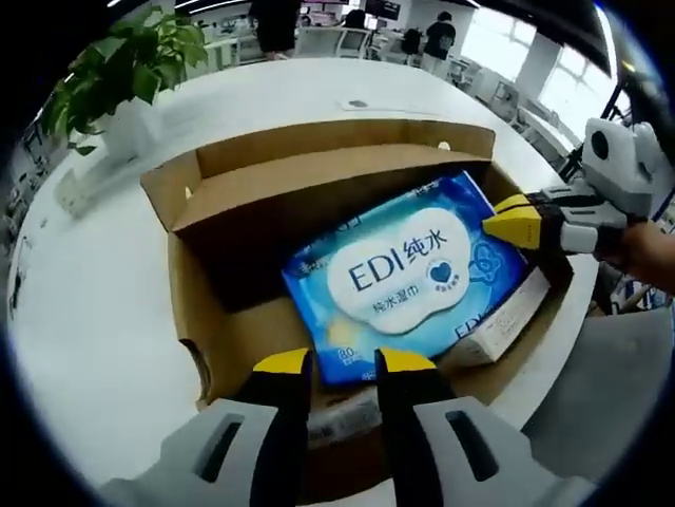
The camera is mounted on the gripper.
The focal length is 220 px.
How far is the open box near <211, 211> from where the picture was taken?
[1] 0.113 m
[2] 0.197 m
[1] 0.113 m

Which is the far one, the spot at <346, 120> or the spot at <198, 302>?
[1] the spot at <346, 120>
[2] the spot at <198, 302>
[1] the spot at <346, 120>

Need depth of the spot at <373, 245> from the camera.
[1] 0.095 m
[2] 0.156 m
[2] 0.156 m

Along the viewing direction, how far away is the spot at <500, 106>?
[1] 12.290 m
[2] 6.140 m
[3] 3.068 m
[3] 3.068 m

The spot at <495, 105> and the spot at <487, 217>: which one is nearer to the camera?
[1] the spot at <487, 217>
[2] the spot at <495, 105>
[1] the spot at <487, 217>

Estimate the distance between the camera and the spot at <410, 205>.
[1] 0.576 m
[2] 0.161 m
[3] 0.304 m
[2] 0.161 m

